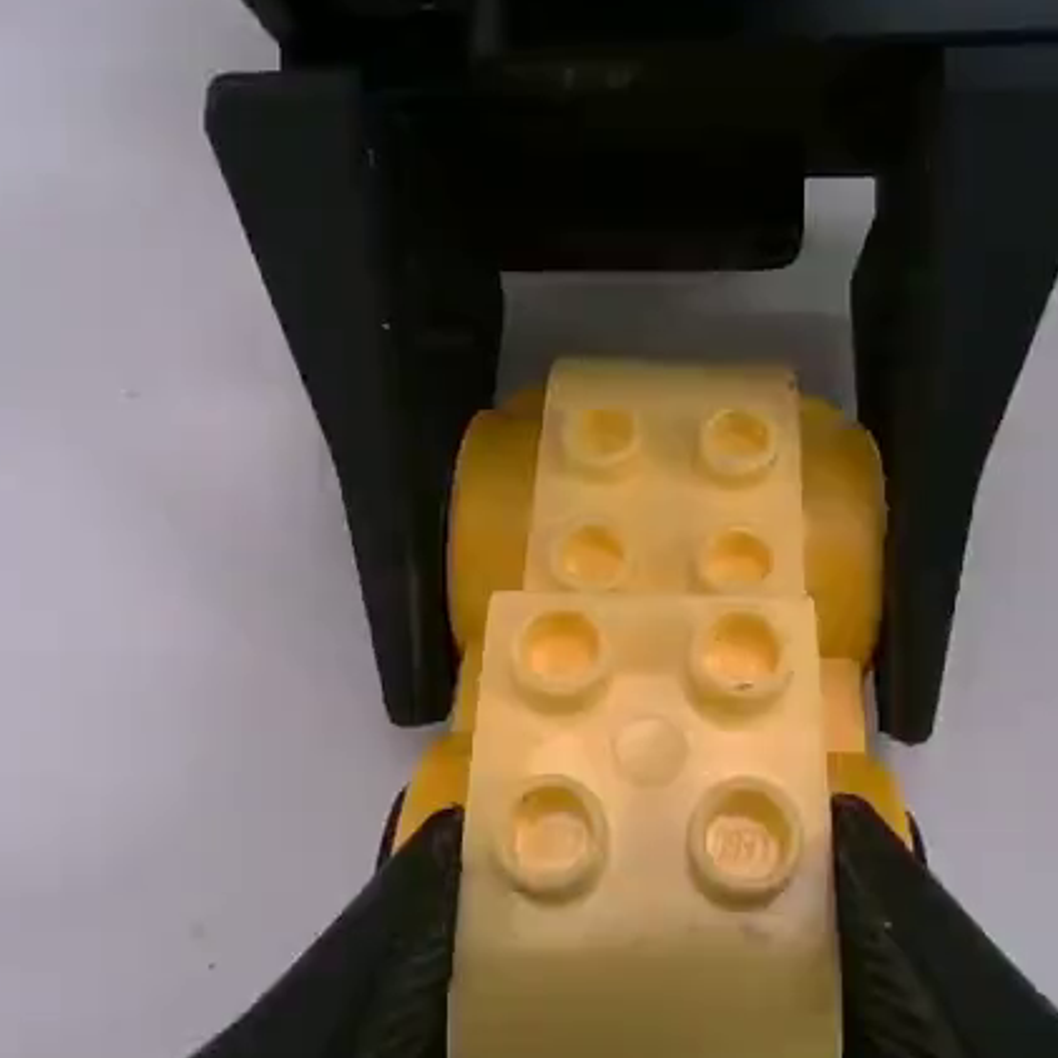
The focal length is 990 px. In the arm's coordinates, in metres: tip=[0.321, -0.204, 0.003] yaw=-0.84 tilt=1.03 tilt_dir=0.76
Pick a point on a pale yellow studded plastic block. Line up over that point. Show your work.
Pale yellow studded plastic block: pixel (642, 923)
Spot straight below the gripper: (649, 855)
Offset right in the image ≈ 0.000 m
Offset up in the image ≈ -0.008 m
Image right, in the arm's axes = (cos(yaw), sin(yaw)) = (cos(-0.84), sin(-0.84)) = (0.667, -0.745)
Image up, in the arm's axes = (-sin(yaw), cos(yaw)) = (0.745, 0.667)
Move = offset right * image right + offset up * image up = 0.000 * (0.667, -0.745) + (-0.008) * (0.745, 0.667) = (-0.006, -0.005) m
Target = tip + move = (0.321, -0.204) + (-0.006, -0.005) = (0.315, -0.209) m
Length of the move = sqrt((-0.006)^2 + (-0.005)^2) = 0.008 m
Lined up to begin with (within 0.02 m)? 0.008 < 0.02, so yes
